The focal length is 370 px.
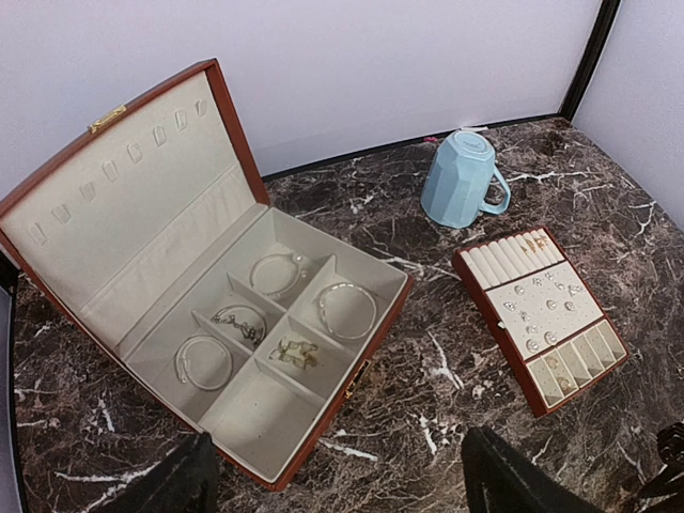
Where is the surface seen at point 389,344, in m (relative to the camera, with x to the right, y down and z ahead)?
(0.058, 0.089, 0.368)

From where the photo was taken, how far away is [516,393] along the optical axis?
0.333 meters

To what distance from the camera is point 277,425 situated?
0.309m

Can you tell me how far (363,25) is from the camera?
41.5 centimetres

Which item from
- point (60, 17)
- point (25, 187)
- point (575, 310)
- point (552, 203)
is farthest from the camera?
point (552, 203)

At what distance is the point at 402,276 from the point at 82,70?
0.410 metres

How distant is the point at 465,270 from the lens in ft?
1.339

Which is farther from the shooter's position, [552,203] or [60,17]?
[552,203]

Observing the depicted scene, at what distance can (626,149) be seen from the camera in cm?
63.6

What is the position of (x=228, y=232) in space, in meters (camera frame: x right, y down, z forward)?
(-0.109, -0.027, 0.371)

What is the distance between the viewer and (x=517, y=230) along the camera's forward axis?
47.2 centimetres

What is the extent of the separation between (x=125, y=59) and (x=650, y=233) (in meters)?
0.838

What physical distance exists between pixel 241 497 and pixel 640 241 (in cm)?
68.6

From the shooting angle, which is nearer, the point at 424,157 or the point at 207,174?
the point at 207,174

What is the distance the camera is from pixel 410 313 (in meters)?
0.390

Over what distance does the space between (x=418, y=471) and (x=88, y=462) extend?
0.323 m

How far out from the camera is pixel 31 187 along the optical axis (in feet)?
0.633

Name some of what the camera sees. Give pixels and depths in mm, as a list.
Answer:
- cream slotted tray (542, 307): 370 mm
- blue mug (460, 176): 406 mm
